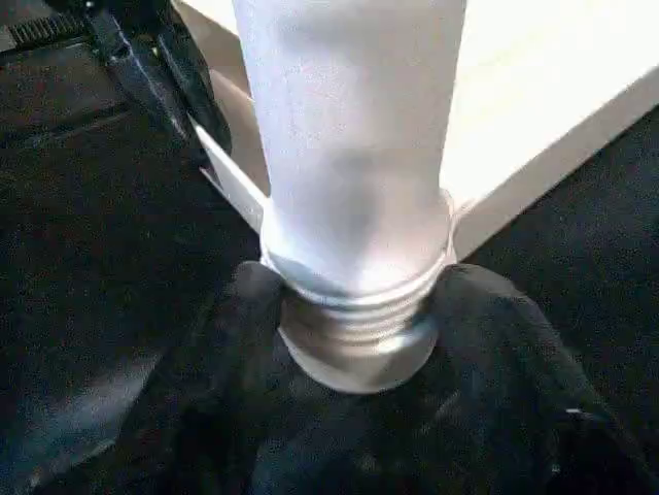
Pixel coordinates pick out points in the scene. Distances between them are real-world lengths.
Prompt: What is the Euclidean distance between pixel (108,20) and pixel (136,65)?
Response: 2.6cm

Prompt: i need the depth for pixel (157,18)
Response: 17.8cm

Prompt: So is pixel (136,65) further from the camera than 20cm, would you say?
Response: no

Prompt: Does pixel (134,77) lie beyond 39cm of the camera?
Response: no

Prompt: Depth estimate for pixel (108,20), please.
Response: 16.8cm

Prompt: how far between pixel (157,18) and pixel (134,77)
Response: 3.5cm

